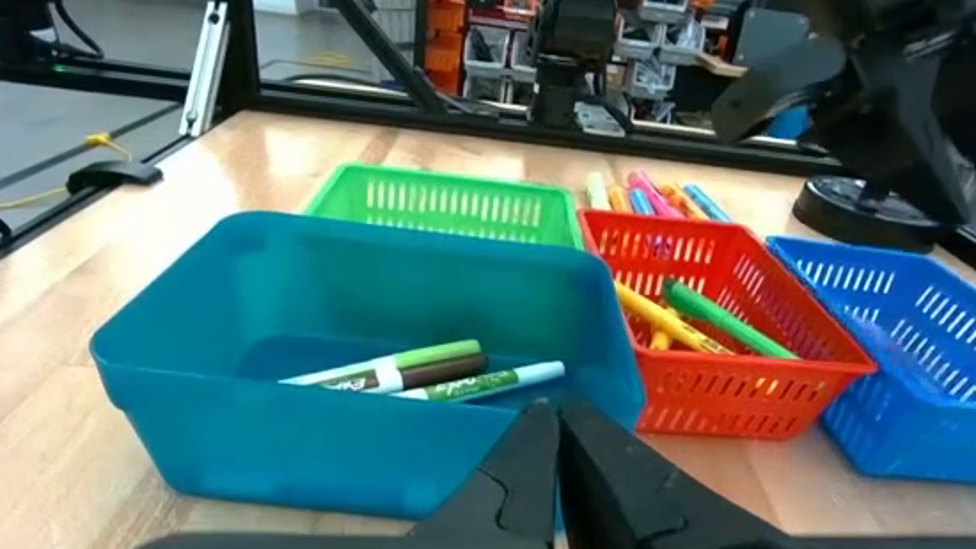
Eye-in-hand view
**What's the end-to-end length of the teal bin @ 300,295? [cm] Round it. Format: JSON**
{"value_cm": 18}

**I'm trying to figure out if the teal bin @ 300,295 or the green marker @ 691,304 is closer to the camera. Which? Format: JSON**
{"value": "teal bin"}

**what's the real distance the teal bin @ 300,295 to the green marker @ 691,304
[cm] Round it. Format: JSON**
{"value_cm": 22}

